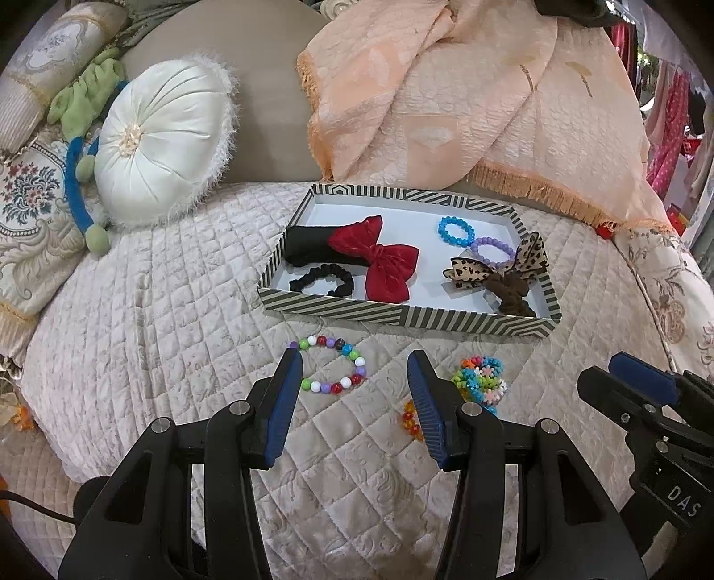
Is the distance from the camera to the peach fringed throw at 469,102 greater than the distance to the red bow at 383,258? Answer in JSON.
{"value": true}

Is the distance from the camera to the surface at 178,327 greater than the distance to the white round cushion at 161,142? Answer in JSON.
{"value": false}

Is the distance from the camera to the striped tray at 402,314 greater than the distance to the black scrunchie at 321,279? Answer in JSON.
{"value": false}

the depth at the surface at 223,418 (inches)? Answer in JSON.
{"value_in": 2.7}

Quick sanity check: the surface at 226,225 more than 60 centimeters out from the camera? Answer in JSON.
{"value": false}

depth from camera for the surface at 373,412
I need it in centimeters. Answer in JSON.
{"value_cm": 21.9}

